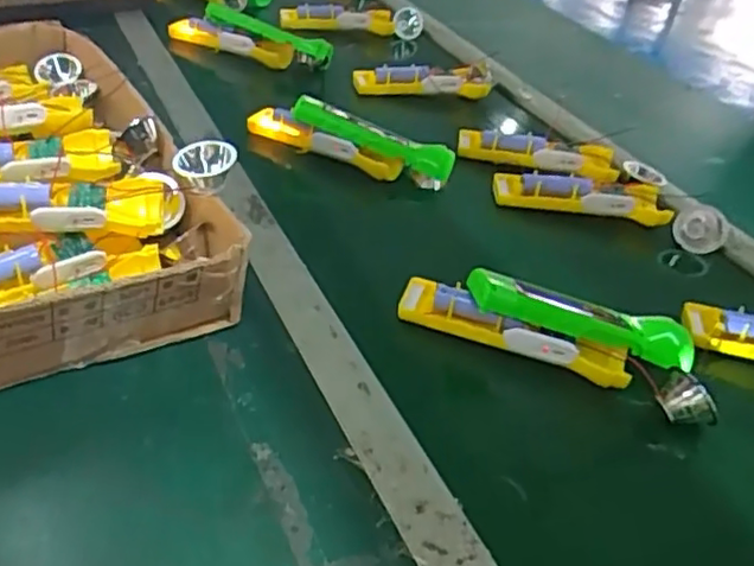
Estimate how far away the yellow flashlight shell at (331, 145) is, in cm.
73.0
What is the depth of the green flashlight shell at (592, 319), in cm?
52.2
